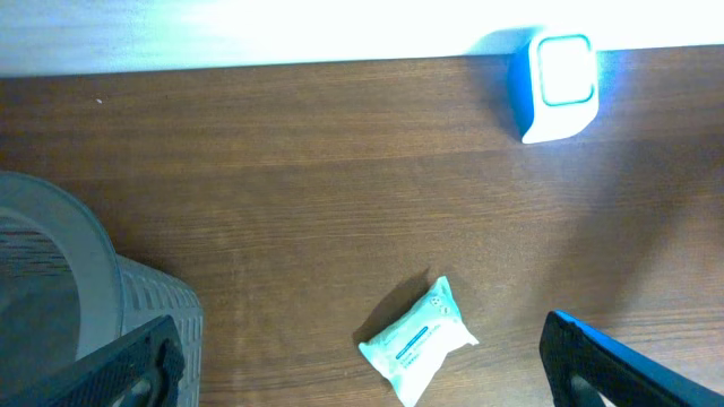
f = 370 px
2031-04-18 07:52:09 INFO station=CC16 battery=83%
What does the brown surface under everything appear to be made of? Wood, or something wood-look
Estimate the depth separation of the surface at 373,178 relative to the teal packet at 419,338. Something like 0.070 m.
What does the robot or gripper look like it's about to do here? It seems to be getting ready to pick up the small packet.
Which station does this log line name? The log line names station CC16.
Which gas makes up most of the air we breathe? Nitrogen
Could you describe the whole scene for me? A small pale packet with a blue printed strip lies on a dark brown wood-grain surface, between the dark tips of a gripper. A grey slotted basket is at the left, and a white box-shaped object with a bluish glow sits near the top right. A bright, bluish-white area runs along the top edge.
